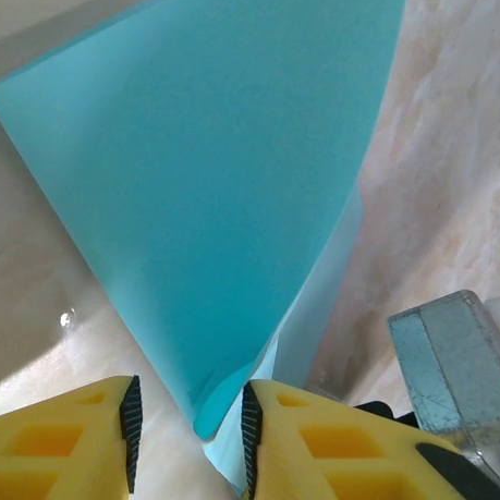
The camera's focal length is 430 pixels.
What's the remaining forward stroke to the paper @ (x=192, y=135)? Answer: Around 4 centimetres
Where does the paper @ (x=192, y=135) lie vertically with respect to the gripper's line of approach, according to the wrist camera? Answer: 5 centimetres up
